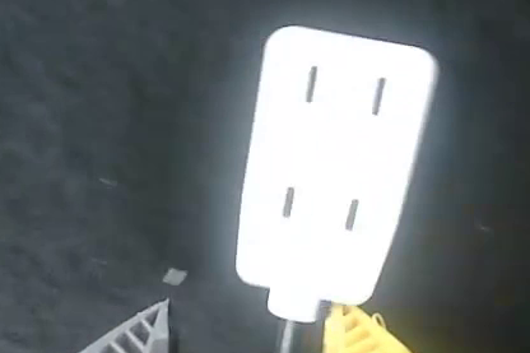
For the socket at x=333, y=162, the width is 1.2 inches.
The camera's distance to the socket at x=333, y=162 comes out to 4.4 inches.
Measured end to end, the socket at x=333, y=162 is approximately 2.2 inches.
